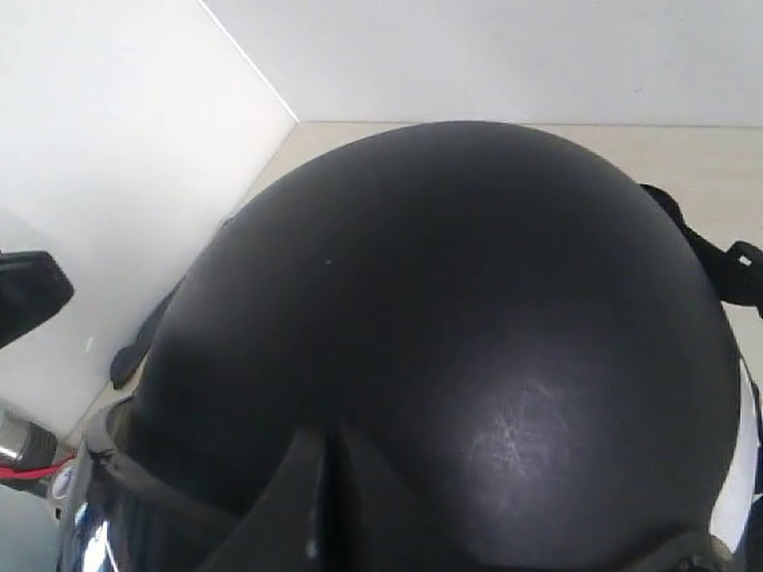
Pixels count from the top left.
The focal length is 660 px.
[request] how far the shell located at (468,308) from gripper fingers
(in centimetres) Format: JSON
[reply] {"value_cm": 5.4}
